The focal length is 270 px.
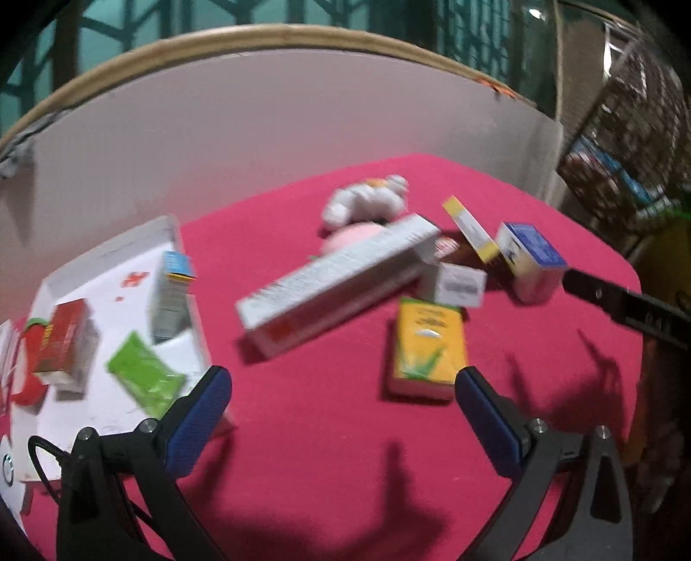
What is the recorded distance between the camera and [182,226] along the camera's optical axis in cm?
35.5

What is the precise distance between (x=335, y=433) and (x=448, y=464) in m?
0.08

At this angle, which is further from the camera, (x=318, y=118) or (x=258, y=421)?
(x=318, y=118)

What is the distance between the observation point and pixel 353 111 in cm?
42.7

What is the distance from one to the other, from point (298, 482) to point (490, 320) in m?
0.21

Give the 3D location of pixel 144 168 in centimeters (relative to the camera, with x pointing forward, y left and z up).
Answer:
(26.9, 28.2, 17.4)

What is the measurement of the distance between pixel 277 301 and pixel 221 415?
9.6cm

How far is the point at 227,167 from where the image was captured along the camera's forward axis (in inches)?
14.01

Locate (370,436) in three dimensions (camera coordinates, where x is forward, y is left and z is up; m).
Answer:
(0.156, -0.018, -0.096)

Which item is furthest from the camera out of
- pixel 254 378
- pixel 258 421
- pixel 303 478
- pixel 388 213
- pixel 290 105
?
pixel 290 105

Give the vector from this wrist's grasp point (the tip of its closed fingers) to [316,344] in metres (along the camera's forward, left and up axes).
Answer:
(0.079, 0.021, -0.008)

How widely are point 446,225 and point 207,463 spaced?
0.38m

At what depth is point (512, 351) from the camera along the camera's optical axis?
0.20 meters

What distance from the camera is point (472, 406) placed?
90mm

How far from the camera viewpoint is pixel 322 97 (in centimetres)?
37.4

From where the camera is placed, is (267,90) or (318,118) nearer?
(267,90)

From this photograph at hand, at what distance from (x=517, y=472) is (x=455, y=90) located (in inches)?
32.37

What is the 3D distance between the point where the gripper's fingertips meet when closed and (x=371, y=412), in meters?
0.07

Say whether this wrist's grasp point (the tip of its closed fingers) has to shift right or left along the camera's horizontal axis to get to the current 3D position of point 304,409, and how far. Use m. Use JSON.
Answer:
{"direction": "left", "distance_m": 0.026}

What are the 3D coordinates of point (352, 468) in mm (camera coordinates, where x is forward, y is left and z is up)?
(140, -6, -112)

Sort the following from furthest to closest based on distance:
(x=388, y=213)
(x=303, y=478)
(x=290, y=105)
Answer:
(x=290, y=105) → (x=388, y=213) → (x=303, y=478)

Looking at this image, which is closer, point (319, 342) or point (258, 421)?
point (258, 421)

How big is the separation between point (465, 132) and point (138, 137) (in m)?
0.84

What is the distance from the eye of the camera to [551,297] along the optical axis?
0.786 ft

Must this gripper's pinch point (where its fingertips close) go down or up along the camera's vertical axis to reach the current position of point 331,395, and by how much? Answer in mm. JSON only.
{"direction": "down", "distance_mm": 39}

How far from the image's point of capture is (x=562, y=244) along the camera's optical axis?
0.32 meters

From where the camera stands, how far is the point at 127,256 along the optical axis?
0.28m
